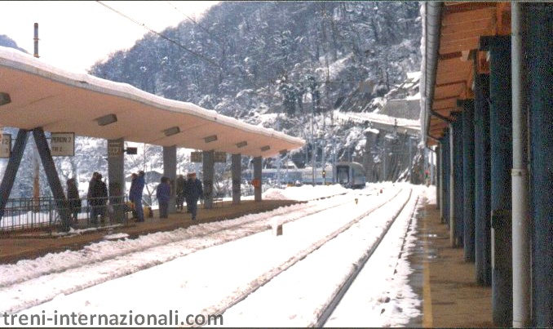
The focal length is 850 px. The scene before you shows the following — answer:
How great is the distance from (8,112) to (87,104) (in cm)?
237

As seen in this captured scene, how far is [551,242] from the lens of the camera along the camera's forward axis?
8.50m

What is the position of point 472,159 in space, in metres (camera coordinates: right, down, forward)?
(3.84, -0.10, 16.58)

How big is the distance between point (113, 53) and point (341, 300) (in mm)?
64207

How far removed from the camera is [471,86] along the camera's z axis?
17.0 m

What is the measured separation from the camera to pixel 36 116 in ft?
69.3

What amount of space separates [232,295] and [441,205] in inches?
873

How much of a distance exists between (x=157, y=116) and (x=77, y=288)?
1372 cm

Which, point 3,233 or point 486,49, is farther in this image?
point 3,233

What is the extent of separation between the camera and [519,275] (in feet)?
29.0

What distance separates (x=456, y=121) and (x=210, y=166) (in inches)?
835

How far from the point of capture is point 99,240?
21.5m

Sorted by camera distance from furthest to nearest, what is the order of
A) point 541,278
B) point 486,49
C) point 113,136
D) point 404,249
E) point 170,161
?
1. point 170,161
2. point 113,136
3. point 404,249
4. point 486,49
5. point 541,278

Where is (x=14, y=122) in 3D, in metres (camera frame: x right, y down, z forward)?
(-6.61, -1.07, 21.33)

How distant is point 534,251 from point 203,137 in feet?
88.6

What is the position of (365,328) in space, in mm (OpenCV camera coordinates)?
(1007, 1848, 9539)

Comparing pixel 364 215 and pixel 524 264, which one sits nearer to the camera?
pixel 524 264

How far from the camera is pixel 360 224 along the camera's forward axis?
31.6 metres

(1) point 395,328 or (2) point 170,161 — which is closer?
(1) point 395,328

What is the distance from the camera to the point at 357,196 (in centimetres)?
6994

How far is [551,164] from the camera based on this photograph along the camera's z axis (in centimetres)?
846

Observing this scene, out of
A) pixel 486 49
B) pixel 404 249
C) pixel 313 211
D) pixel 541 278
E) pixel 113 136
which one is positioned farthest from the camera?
pixel 313 211

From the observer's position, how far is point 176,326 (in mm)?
9562
